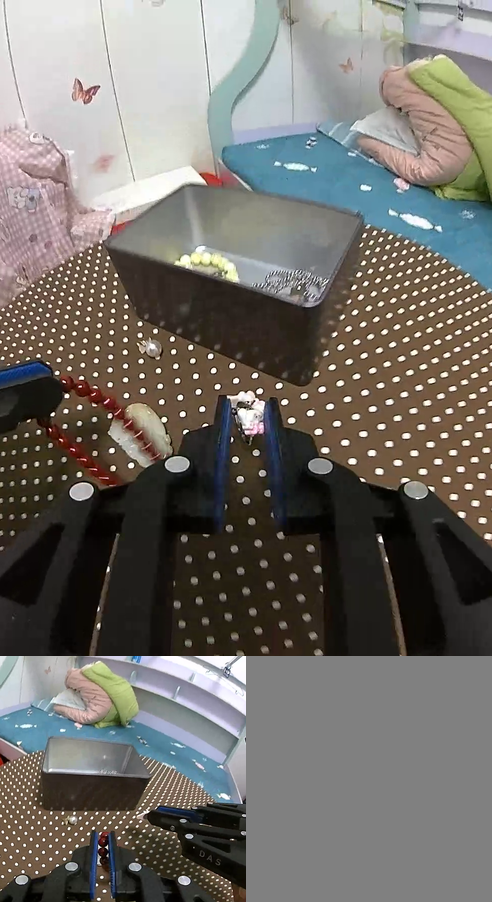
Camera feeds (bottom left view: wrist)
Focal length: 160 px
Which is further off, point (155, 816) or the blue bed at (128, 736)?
the blue bed at (128, 736)
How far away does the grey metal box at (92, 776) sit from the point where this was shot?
18.6 cm
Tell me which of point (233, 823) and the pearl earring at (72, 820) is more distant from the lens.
the pearl earring at (72, 820)
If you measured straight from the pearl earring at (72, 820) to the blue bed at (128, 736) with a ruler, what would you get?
111.7 cm
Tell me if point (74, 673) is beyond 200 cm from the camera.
no
